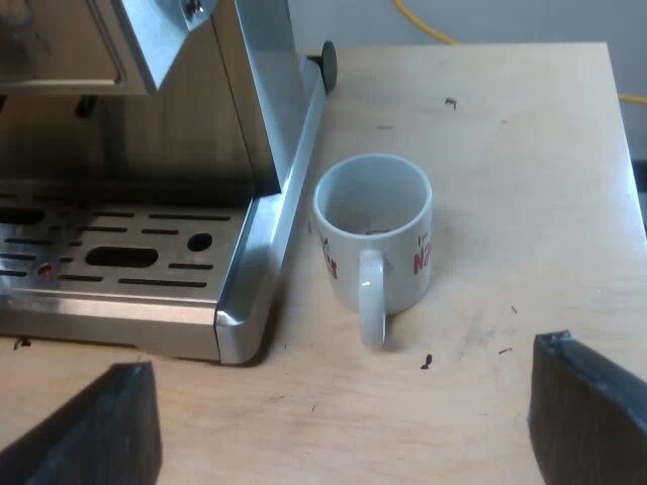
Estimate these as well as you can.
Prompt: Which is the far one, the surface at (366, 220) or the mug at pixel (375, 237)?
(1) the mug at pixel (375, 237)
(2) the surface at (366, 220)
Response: 2

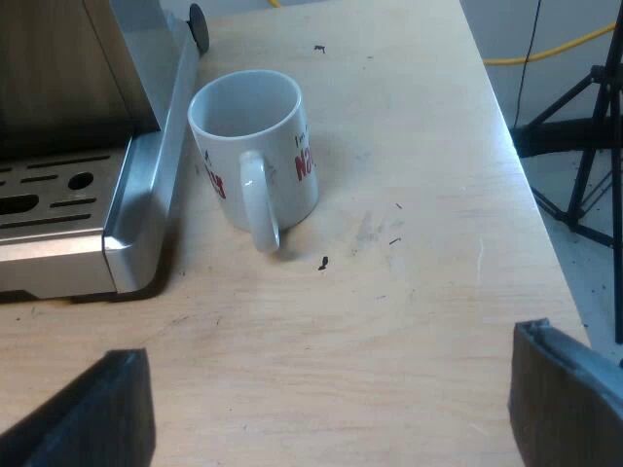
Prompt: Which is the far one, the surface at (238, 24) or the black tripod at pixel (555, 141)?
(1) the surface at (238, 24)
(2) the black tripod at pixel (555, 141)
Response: 2

